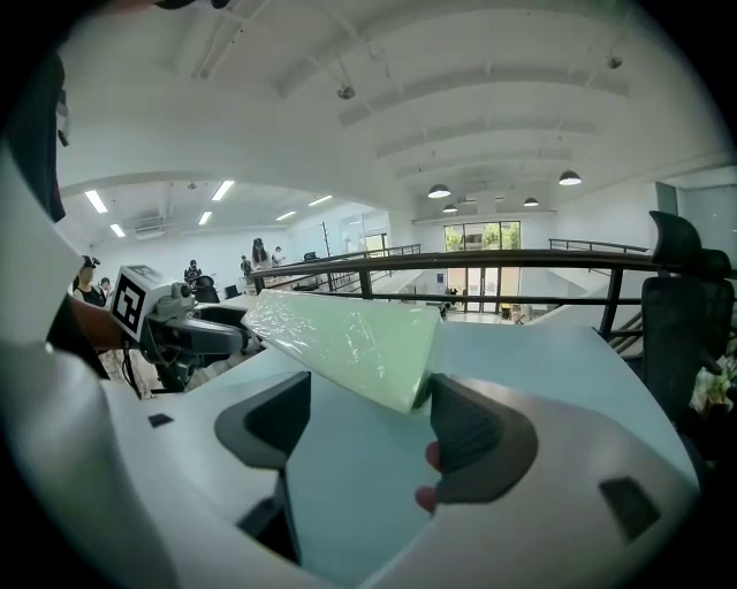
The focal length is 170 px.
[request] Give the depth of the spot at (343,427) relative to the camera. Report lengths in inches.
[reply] 11.5 inches
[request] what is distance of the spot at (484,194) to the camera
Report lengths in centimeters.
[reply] 480.8 centimeters
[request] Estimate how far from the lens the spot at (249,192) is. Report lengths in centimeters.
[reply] 444.2 centimeters
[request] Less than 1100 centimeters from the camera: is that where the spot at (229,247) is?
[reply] yep
